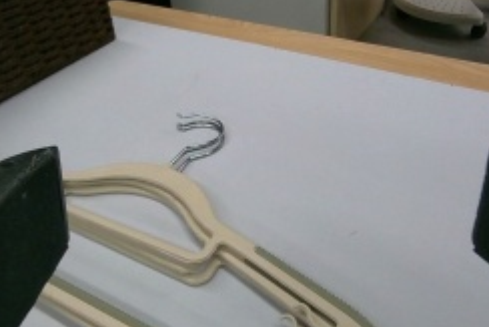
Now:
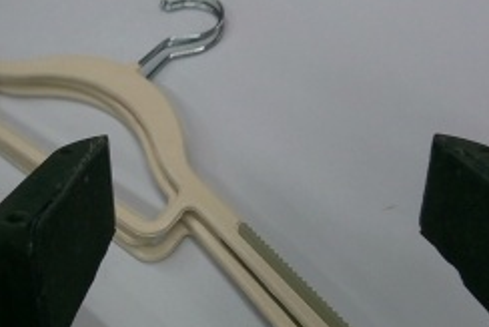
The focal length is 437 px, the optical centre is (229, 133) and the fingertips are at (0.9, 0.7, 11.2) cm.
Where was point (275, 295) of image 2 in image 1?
[285, 288]
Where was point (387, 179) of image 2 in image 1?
[351, 216]
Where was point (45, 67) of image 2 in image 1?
[103, 172]
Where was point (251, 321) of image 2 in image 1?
[272, 312]
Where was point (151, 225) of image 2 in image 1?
[195, 256]
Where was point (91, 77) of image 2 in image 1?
[137, 174]
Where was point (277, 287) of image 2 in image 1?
[286, 282]
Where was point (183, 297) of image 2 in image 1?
[223, 302]
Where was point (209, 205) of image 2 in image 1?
[233, 239]
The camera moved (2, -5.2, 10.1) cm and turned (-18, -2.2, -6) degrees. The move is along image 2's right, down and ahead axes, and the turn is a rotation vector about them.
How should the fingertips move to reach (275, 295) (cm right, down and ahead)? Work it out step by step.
Same point in image 1: (285, 288)
Lens distortion: small
With the camera's turn undone = (285, 288) rotated by (18, 2.2, 6) degrees = (290, 151)
Parallax in y = 151 - 295 = -144 px
Pixels from centre = 151 - 133 = 18 px
Depth = (focal length * move down - pixels from centre * move ahead) / parallax = (437 * (-5.2) - 18 * 10.1) / (-144) = (-2272.4 - 181.8) / (-144) = -2454.2 / (-144) = 17.0 cm
Right of the camera = (x - centre x) * depth / focal length = (275 - 229) * 17.0 / 437 = 1.8 cm
Down from the camera = (y - centre y) * depth / focal length = (295 - 133) * 17.0 / 437 = 6.3 cm
Offset = (right, down, depth) - fingertips = (1.8, 6.3, 17.0) - (0.9, 0.7, 11.2) = (0.9, 5.6, 5.8) cm
Between the fingers? no
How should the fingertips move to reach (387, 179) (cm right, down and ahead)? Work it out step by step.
Same point in image 1: (351, 216)
Lens distortion: small
With the camera's turn undone = (351, 216) rotated by (18, 2.2, 6) degrees = (365, 91)
Parallax in y = 91 - 179 = -88 px
Pixels from centre = 91 - 133 = -42 px
Depth = (focal length * move down - pixels from centre * move ahead) / parallax = (437 * (-5.2) - (-42) * 10.1) / (-88) = (-2272.4 - (-424.2)) / (-88) = -1848.2 / (-88) = 21.0 cm
Right of the camera = (x - centre x) * depth / focal length = (387 - 229) * 21.0 / 437 = 7.6 cm
Down from the camera = (y - centre y) * depth / focal length = (179 - 133) * 21.0 / 437 = 2.2 cm
Offset = (right, down, depth) - fingertips = (7.6, 2.2, 21.0) - (0.9, 0.7, 11.2) = (6.7, 1.5, 9.8) cm
Between the fingers? no
